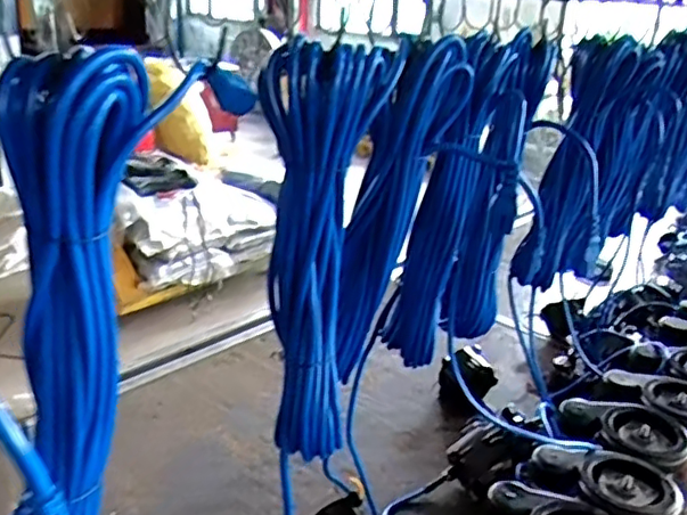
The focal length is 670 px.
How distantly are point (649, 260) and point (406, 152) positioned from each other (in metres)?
1.537

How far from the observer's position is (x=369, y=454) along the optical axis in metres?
1.072

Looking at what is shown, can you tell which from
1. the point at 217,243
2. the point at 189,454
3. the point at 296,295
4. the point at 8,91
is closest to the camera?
the point at 8,91

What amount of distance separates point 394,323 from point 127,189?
2.269 metres

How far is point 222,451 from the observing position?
109.1cm

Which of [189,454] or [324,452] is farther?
[189,454]

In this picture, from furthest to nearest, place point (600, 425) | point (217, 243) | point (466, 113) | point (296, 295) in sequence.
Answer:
point (217, 243), point (600, 425), point (466, 113), point (296, 295)

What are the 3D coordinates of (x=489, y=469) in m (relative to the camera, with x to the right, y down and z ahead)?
(0.220, 0.321, 1.015)

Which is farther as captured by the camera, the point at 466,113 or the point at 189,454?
the point at 189,454

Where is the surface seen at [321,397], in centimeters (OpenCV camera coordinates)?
(-1.8, 11.6, 55.7)

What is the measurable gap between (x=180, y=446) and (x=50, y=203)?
823 mm

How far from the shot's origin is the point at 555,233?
34.65 inches

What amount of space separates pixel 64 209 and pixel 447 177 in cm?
37.3

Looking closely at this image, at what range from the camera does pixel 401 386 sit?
4.163 feet

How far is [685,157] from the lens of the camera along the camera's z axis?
1.077 meters

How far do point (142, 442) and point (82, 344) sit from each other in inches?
29.81

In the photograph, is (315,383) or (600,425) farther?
(600,425)

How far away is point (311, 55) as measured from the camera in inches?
18.24

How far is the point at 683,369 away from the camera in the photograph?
42.06 inches

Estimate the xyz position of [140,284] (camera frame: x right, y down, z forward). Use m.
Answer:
(-0.843, 0.111, 2.793)

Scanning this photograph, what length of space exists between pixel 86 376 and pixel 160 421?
0.787 metres

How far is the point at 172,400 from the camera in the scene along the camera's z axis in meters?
1.189

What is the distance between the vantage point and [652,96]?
0.831m
